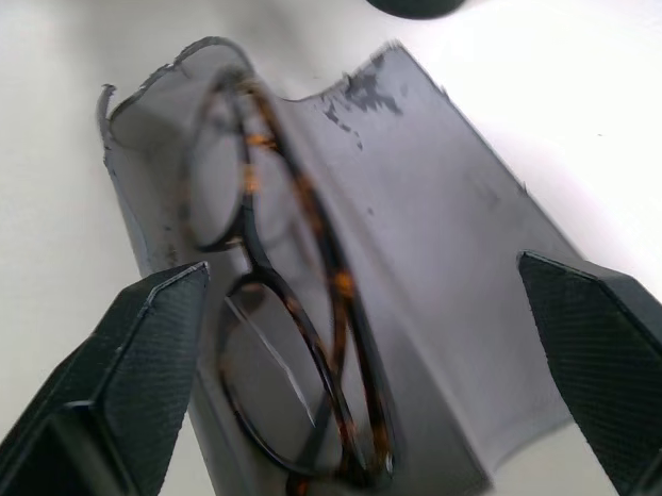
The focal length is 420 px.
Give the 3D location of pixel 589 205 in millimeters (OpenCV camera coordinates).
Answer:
(99, -16, 163)

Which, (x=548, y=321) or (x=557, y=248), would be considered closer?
(x=548, y=321)

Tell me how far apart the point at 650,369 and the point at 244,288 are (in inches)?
4.17

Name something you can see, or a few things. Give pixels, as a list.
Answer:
- tortoiseshell glasses (296, 314)

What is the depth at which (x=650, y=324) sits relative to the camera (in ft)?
0.211

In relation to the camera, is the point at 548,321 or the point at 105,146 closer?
the point at 548,321

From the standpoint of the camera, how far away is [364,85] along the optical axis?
0.191 meters

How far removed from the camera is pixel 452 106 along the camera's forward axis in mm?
186

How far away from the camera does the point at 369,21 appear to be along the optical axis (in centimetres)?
21.2

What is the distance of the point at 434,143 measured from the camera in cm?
17.6

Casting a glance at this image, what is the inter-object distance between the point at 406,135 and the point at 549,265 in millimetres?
104

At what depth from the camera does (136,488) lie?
62mm

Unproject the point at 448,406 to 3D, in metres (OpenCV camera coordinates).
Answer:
(0.034, 0.046, 0.122)

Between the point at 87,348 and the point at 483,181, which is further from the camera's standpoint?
the point at 483,181

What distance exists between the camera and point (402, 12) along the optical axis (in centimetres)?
21.2

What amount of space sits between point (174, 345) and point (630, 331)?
7.6cm

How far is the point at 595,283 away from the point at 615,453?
1.09 inches

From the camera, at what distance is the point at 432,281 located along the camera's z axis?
0.144m
